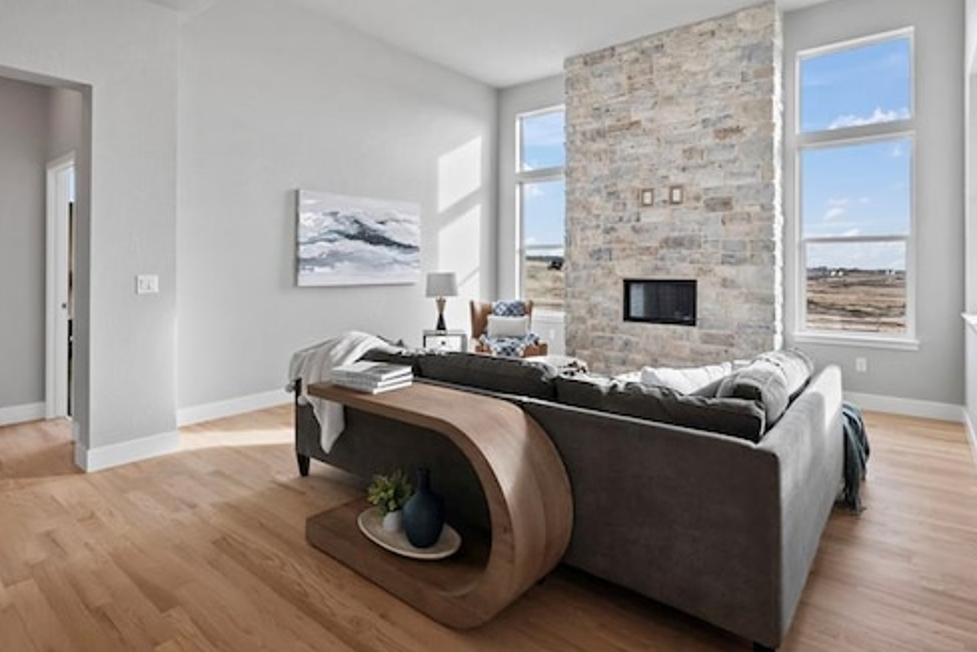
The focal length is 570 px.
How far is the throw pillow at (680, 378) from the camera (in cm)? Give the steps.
Edges: (639, 378), (732, 372)
True size ≈ 36.3 cm
Size in pixels = √((732 − 639)² + (378 − 372)²) = 93 px
Distance = focal length × true size / size in pixels = 570 × 36.3 / 93 = 222.5 cm
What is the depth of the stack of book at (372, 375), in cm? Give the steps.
Edges: (331, 375), (413, 380)
True size ≈ 33.7 cm
Size in pixels = √((413 − 331)² + (380 − 375)²) = 82 px
Distance = focal length × true size / size in pixels = 570 × 33.7 / 82 = 234.3 cm
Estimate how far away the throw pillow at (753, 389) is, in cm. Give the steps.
Edges: (724, 378), (784, 413)
True size ≈ 23.7 cm
Size in pixels = √((784 − 724)² + (413 − 378)²) = 69 px
Distance = focal length × true size / size in pixels = 570 × 23.7 / 69 = 195.8 cm
